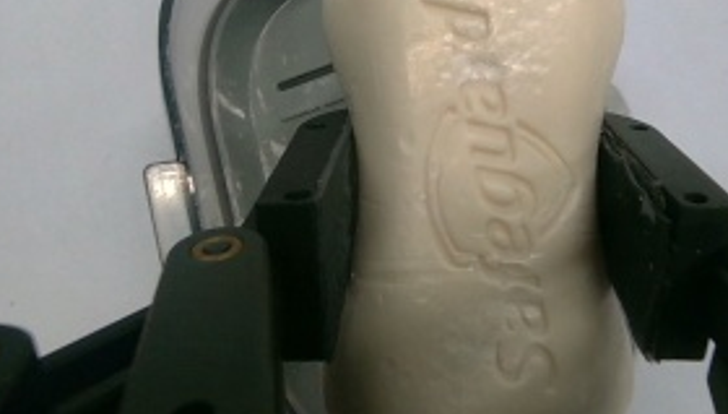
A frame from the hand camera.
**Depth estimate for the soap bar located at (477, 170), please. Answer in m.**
0.076

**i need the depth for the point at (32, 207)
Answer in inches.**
6.5

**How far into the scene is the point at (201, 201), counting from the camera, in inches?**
4.3

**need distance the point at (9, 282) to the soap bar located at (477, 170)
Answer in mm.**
142

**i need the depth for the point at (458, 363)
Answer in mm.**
76

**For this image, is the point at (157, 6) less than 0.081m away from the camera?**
no

